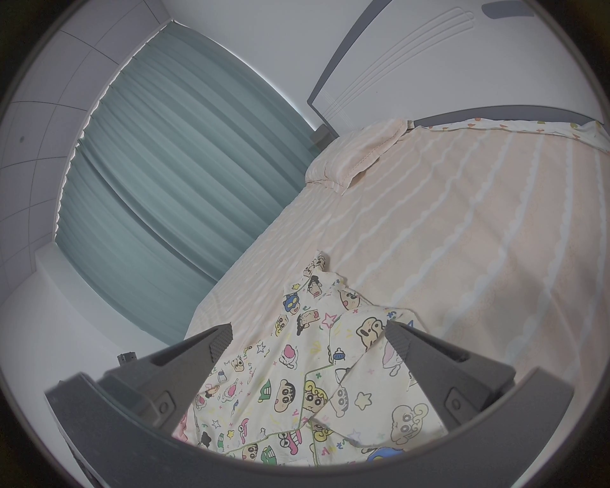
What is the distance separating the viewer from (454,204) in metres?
0.221

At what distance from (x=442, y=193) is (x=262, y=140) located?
143.8 centimetres

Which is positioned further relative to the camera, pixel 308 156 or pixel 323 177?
pixel 308 156

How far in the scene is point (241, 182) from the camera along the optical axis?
1347 millimetres

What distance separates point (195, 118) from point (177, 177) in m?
0.540

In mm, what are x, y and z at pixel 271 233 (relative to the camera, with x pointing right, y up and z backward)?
(-212, 68, -1007)

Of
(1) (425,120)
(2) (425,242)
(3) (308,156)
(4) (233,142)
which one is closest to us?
(2) (425,242)

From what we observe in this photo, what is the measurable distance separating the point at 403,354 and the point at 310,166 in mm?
1126

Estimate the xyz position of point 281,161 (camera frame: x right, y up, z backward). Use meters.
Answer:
(-0.215, 0.740, -1.367)

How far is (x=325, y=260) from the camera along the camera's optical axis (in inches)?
15.63

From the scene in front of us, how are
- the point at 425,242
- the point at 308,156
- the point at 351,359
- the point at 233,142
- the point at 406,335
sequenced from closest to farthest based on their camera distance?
1. the point at 406,335
2. the point at 351,359
3. the point at 425,242
4. the point at 233,142
5. the point at 308,156

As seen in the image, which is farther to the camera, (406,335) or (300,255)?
(300,255)

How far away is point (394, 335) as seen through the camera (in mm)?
80

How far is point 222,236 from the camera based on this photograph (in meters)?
1.470

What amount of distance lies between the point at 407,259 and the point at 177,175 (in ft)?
5.664

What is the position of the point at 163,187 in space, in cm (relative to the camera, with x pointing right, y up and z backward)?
(-129.7, 51.8, -116.8)

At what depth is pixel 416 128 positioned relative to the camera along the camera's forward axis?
0.472 metres

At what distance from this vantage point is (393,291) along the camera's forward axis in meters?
0.221

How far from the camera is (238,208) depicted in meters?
1.417

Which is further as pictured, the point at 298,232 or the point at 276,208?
the point at 276,208

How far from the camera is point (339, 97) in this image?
2.318ft

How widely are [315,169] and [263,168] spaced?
66.3 cm

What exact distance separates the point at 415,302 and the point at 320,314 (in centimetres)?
15.1
